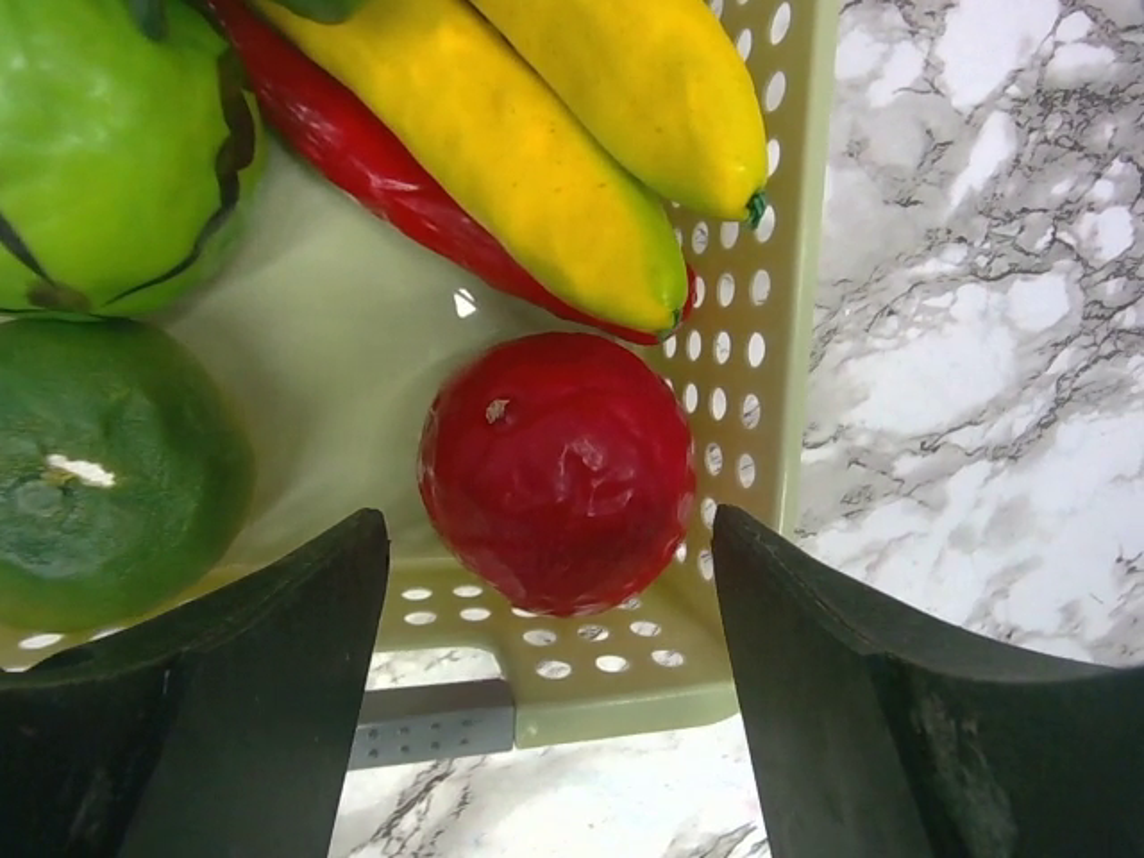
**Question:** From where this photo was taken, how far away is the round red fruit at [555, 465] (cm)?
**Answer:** 15.4 cm

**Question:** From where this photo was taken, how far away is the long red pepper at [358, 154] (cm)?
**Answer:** 17.5 cm

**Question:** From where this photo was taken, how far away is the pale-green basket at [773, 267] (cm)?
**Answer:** 16.4 cm

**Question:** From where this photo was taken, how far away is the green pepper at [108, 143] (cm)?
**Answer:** 12.0 cm

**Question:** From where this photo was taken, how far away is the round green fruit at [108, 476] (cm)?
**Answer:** 14.4 cm

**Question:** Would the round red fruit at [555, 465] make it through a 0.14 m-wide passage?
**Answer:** yes

